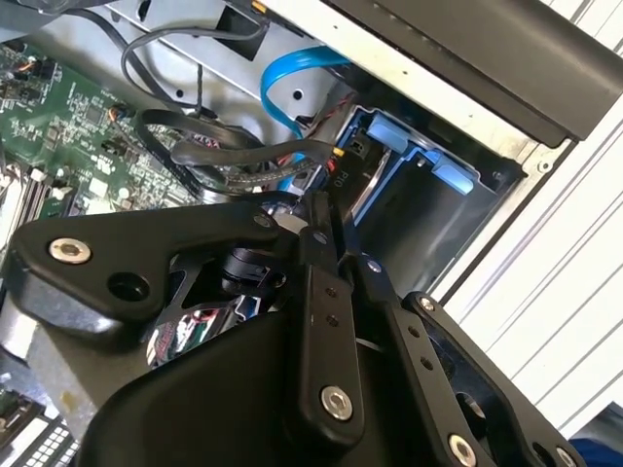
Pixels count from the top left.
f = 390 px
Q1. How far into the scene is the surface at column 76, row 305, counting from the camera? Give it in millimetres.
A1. 64 millimetres

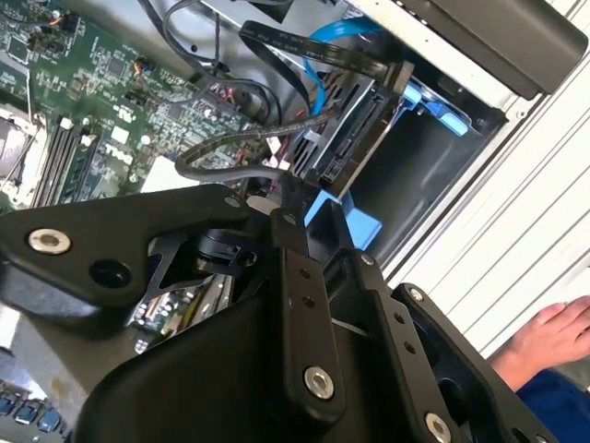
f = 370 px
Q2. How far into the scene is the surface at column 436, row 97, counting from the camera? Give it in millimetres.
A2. 193 millimetres

